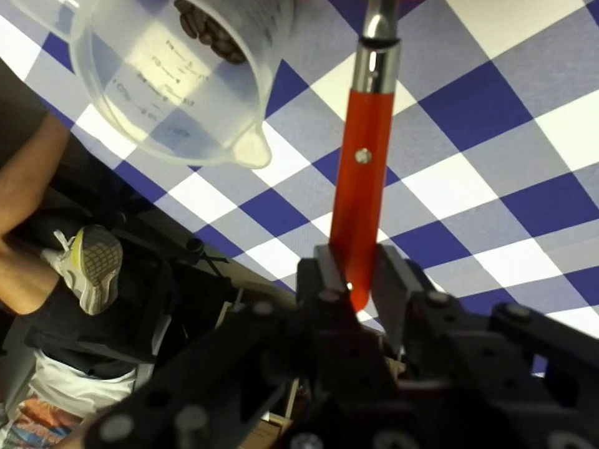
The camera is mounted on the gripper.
Query: closer one? the point at <142, 306> / the point at <528, 227>
Tell me briefly.
Result: That would be the point at <528, 227>.
Query: whats closer to the camera the point at <256, 111> or the point at <208, 221>
Tell me briefly.
Result: I'd say the point at <256, 111>.
Query: Could you tell me how far apart the point at <208, 221> and the point at <256, 111> really are? Tell me briefly.
Result: About 219 mm.
Query: From the point at <254, 418>, how far is the point at <528, 227>? Tell me briefly.
Result: About 264 mm apart.
Query: Hey, which is nearer the camera, the point at <316, 111> or the point at <238, 354>? Tell me briefly.
Result: Should be the point at <238, 354>.
